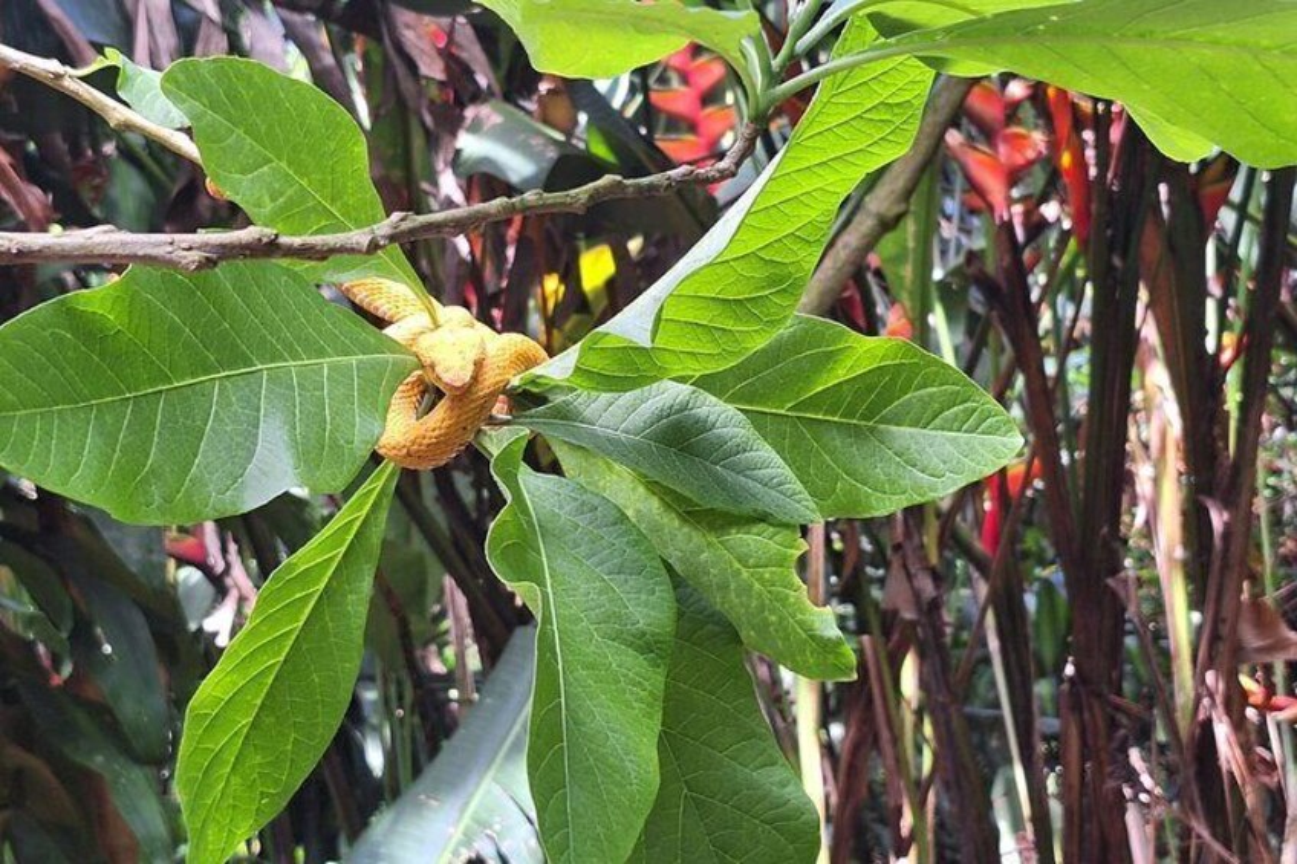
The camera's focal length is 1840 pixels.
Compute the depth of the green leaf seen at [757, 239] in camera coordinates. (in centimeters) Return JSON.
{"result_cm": 74.1}

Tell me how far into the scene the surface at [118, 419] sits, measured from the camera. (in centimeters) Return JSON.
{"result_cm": 72.2}

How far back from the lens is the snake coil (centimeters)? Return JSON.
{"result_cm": 78.0}

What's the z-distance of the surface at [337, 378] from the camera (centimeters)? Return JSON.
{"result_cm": 76.1}

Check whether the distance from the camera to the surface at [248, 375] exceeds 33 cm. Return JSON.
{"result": true}

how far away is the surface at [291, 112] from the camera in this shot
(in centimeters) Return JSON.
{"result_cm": 76.1}

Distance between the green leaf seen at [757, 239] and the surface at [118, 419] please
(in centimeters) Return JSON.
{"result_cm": 26.3}

